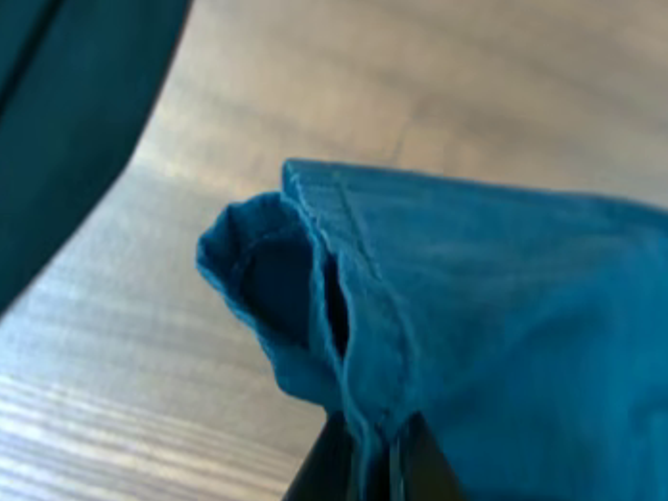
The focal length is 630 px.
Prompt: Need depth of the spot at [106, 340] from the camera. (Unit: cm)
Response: 33.3 centimetres.

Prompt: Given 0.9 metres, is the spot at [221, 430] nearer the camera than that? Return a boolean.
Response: True

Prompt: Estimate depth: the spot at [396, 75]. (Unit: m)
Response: 0.374 metres.

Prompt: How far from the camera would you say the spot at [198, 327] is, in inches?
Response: 13.5 inches.

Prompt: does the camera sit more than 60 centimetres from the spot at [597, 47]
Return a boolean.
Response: False

